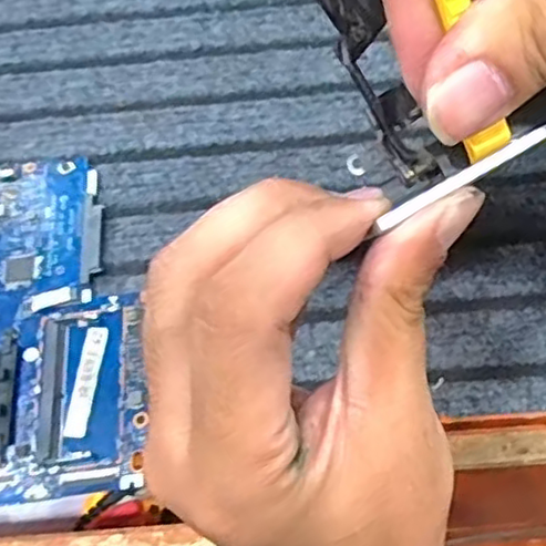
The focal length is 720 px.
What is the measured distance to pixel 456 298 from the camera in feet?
1.128

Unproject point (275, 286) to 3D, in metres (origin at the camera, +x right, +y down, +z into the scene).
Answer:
(0.001, 0.003, 0.151)

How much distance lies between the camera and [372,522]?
0.560 feet

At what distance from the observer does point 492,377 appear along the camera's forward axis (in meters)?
0.322

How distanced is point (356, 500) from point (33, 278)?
0.883 ft

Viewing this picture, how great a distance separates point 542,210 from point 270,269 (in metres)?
0.249

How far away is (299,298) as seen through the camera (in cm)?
15.4

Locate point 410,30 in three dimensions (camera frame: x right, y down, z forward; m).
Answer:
(0.028, -0.047, 0.143)

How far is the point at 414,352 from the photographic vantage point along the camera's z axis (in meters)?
0.172

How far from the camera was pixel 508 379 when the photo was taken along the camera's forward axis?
31.9 centimetres

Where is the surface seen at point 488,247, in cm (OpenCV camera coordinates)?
(11.0, -1.2, 35.2)

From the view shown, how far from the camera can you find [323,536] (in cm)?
16.6

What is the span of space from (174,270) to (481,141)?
0.074 meters

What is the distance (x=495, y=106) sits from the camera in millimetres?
141

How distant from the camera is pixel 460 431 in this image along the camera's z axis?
314 mm
